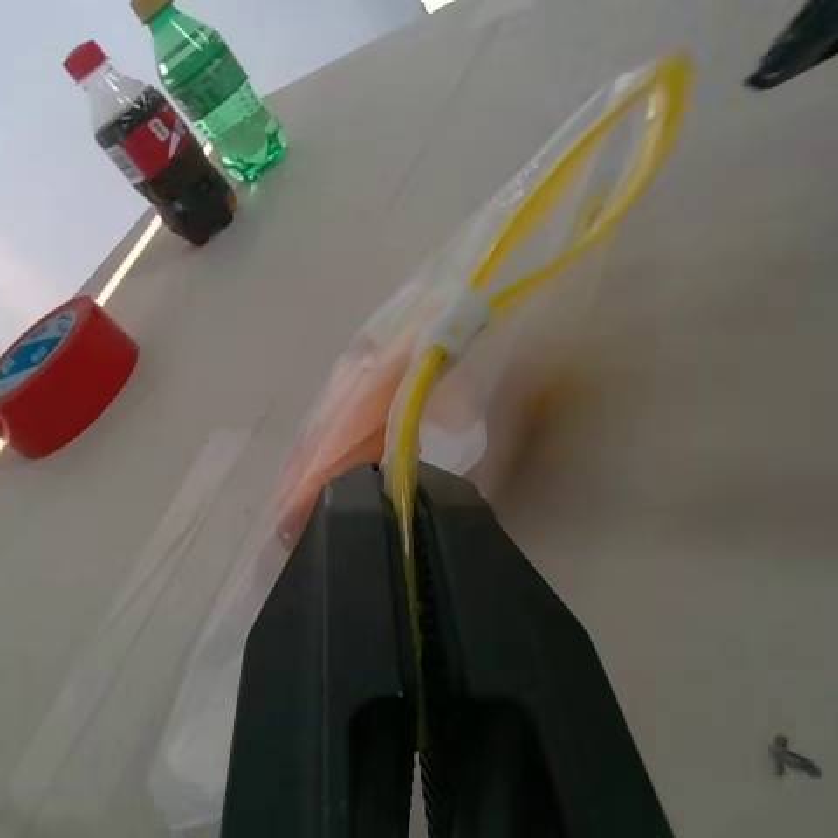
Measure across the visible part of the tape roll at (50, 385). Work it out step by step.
True size ≈ 10.2 cm
Edge pixels: (0, 436), (115, 321)
Size in the image = √((115 − 0)² + (436 − 321)²) = 163 px
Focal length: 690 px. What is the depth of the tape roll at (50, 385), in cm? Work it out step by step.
Distance from the camera = focal length × true size / size in the image = 690 × 10.2 / 163 = 43.2 cm
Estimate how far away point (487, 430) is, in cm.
22.4
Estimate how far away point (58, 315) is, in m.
0.472
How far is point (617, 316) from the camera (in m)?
0.227
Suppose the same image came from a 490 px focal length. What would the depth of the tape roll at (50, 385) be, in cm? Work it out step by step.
Distance from the camera = focal length × true size / size in the image = 490 × 10.2 / 163 = 30.7 cm
